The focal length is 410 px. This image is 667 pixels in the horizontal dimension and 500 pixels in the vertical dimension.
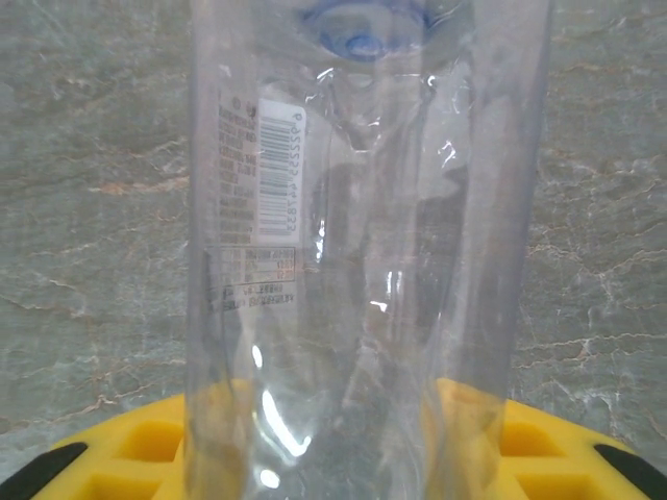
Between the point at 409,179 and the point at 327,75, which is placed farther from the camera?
the point at 327,75

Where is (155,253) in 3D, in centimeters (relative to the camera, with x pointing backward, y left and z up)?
(-30.6, 13.7, -0.5)

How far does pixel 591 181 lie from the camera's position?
275 mm

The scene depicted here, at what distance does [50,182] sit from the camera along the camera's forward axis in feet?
1.12

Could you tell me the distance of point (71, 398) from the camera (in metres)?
0.28

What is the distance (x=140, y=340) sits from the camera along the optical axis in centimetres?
28.6

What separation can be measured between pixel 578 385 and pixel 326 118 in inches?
10.13

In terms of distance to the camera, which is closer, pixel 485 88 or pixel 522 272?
pixel 522 272

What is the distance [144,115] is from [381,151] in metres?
0.21

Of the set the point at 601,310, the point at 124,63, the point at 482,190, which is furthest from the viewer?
the point at 124,63

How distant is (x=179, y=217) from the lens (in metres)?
0.31

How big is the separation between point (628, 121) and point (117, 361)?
399 mm

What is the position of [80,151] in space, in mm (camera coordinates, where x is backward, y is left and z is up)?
(-347, 221, 82)

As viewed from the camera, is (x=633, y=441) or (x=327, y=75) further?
(x=327, y=75)

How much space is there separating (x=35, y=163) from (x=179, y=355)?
0.23 m

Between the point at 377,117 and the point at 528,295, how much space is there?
0.573 feet

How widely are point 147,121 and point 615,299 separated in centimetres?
37.6

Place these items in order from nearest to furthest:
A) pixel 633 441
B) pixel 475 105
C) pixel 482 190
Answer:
1. pixel 633 441
2. pixel 482 190
3. pixel 475 105

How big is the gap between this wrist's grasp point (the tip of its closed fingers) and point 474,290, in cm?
19.9

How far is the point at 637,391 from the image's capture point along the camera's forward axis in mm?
233

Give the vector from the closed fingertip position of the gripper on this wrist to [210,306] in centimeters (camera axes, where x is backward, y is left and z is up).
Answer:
(-19.8, 9.2, -0.8)

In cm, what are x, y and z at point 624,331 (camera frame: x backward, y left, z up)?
(-24.4, -17.3, -5.1)

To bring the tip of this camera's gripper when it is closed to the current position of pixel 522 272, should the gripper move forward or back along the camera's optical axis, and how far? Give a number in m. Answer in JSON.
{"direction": "forward", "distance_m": 0.172}

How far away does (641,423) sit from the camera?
0.23m

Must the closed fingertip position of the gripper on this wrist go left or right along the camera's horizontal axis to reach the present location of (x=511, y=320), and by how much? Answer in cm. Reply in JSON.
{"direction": "right", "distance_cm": 11.0}

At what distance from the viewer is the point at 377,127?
322 millimetres

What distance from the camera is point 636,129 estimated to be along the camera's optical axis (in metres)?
0.28
